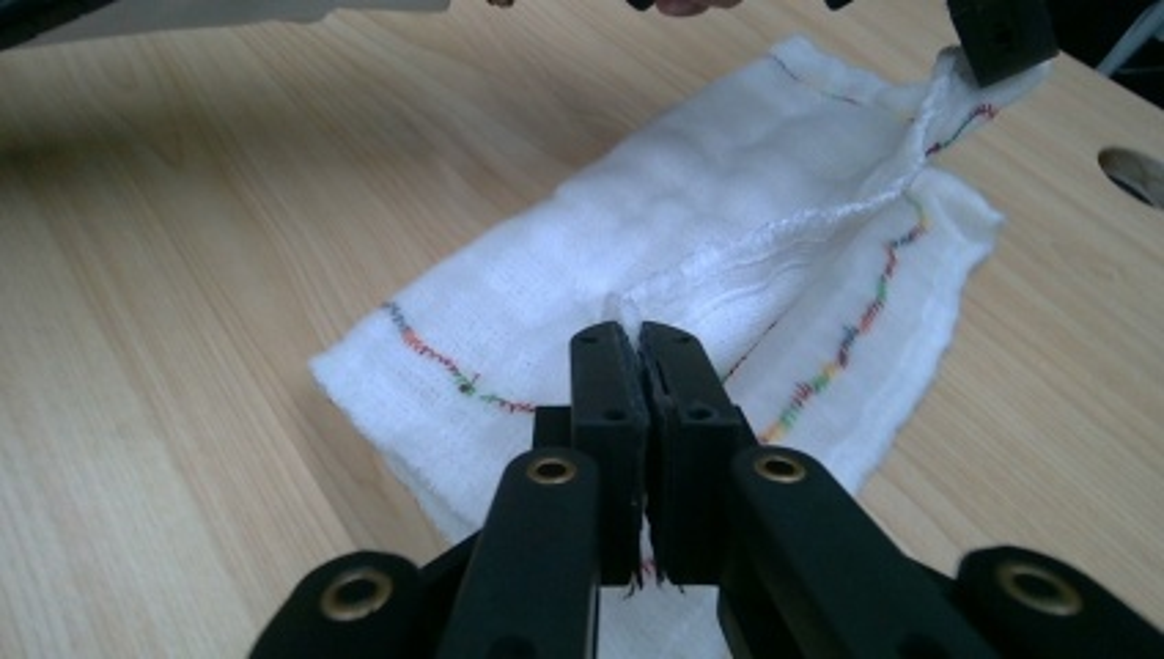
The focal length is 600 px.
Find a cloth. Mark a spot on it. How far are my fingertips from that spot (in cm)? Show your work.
Where the fingertips would meet: at (627, 375), depth ≈ 11.2 cm
Cloth: at (734, 204), depth ≈ 23.0 cm
Forward = object depth - fingertip depth = 23.0 - 11.2 = 11.8 cm
Right of the fingertips ≈ 5.1 cm
Down from the fingertips ≈ -5.7 cm
Total distance = √(forward² + right² + down²) = √(11.8² + 5.1² + (-5.7)²) = 14.1 cm
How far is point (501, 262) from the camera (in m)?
0.201
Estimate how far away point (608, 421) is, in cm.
7.7
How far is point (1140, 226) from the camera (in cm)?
28.7
